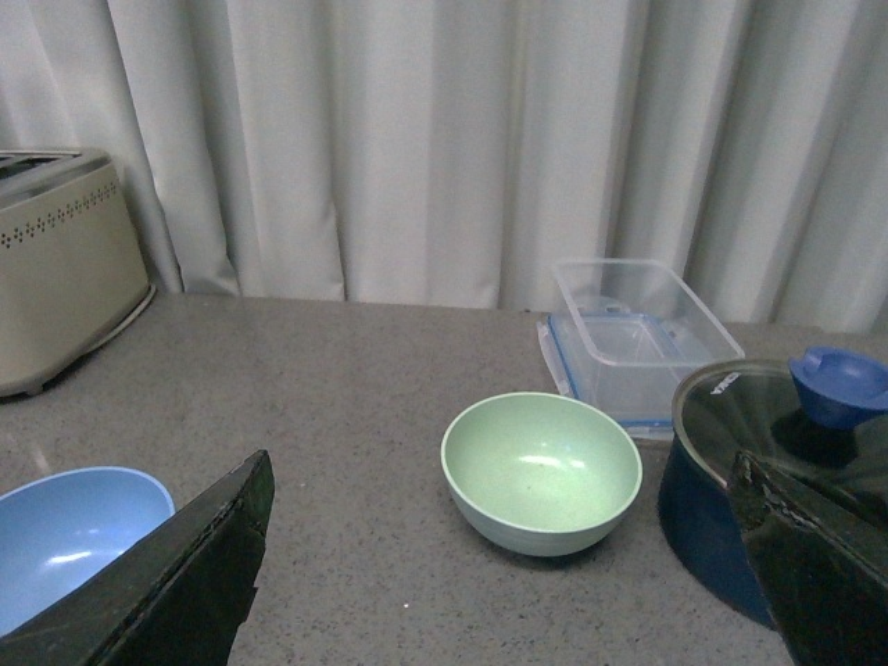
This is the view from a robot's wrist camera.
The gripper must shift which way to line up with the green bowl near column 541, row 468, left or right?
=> Right, judging by the image.
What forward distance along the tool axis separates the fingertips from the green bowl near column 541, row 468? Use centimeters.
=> Still 24.6 centimeters.
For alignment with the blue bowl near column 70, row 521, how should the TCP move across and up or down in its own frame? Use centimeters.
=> The gripper should go 25.6 centimeters left and 21.5 centimeters down.
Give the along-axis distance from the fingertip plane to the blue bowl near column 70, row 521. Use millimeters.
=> Approximately 177 millimeters.
